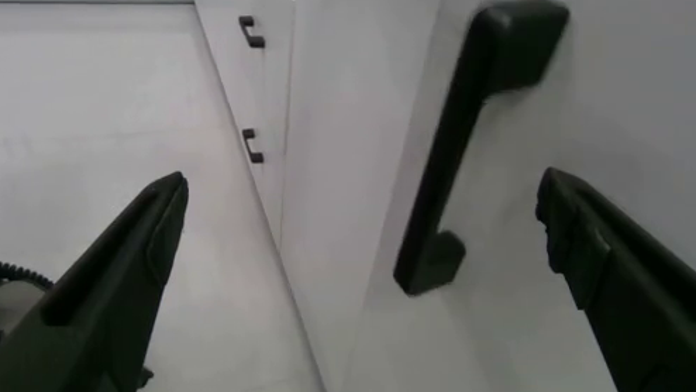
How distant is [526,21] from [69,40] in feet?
5.58

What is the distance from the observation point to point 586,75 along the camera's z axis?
0.587 ft

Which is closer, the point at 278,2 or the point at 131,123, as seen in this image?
the point at 278,2

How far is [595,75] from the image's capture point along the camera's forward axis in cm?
17.6

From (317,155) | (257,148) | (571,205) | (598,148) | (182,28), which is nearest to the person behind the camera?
(571,205)

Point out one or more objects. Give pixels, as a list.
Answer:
- handle (462, 143)

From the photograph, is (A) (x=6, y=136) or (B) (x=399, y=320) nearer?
(B) (x=399, y=320)

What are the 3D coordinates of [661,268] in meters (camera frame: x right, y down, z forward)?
(0.059, 0.014, 0.088)

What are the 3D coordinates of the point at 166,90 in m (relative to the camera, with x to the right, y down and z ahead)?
(-0.533, -0.307, 1.333)

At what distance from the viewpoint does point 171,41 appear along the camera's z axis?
5.047 feet

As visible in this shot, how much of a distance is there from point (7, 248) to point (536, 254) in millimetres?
1021

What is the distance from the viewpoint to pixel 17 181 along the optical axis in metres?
1.02

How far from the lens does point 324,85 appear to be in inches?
18.29

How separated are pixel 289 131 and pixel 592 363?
1.640ft

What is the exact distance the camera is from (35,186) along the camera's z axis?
1.02m

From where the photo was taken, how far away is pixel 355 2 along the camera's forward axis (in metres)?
0.37

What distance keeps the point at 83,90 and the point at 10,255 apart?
1.977 feet

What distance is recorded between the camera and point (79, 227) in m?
0.94
